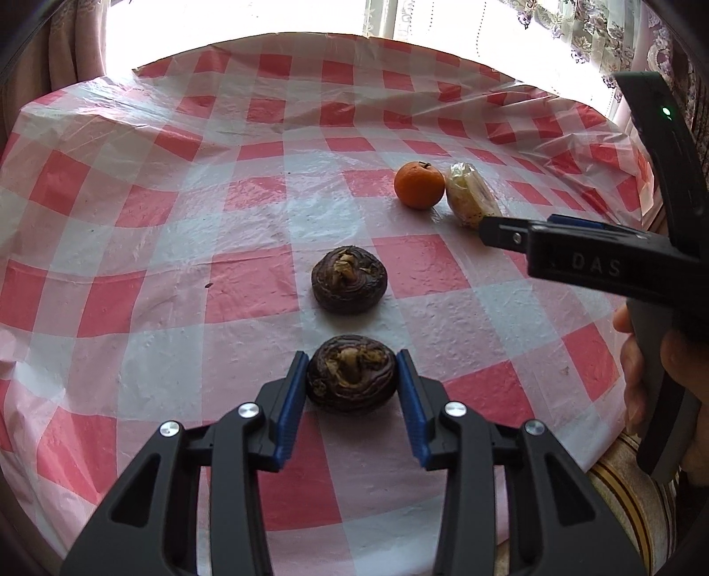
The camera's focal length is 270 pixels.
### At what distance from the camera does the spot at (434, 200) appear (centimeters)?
I'd say 21.3 centimeters.

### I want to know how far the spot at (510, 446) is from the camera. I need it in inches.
Around 2.5 inches.

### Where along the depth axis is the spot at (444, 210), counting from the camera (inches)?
Roughly 9.1 inches.

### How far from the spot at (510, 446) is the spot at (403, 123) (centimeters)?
About 49.1 centimeters, straight-line.

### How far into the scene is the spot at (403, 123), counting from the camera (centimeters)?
Estimated at 41.1 centimeters.

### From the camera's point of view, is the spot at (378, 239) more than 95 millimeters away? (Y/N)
Y

